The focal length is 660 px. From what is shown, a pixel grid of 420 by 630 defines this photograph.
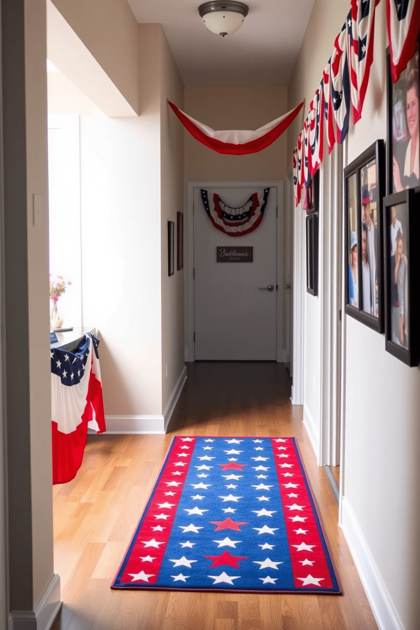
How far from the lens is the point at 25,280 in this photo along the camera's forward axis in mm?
2191

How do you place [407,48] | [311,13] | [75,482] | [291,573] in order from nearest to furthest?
[407,48], [291,573], [75,482], [311,13]

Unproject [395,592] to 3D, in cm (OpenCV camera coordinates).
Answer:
(60, 90, 214)

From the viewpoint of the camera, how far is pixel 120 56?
13.1 feet

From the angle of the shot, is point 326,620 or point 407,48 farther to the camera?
point 326,620

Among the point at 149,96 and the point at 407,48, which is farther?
the point at 149,96

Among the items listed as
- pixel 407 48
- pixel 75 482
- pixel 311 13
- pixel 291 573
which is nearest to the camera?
pixel 407 48

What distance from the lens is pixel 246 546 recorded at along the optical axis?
2982mm

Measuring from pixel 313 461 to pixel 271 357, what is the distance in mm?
3428

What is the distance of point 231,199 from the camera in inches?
294

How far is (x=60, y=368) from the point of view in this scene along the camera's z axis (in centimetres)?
374

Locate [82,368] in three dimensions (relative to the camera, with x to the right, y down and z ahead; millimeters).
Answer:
(-789, 332, 4102)

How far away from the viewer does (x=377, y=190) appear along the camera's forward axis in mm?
2262

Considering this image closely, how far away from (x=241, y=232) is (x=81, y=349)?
3.66m

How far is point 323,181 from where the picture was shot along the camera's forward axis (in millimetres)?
4008

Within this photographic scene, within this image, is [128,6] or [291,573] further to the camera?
[128,6]

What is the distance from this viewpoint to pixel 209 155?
24.0ft

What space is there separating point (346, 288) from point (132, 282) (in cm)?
216

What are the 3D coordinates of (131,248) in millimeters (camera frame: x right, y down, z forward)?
(-568, -485, 4809)

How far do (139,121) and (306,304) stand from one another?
5.96ft

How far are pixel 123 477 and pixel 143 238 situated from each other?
5.72 ft

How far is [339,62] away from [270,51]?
301cm

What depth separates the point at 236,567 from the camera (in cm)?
278
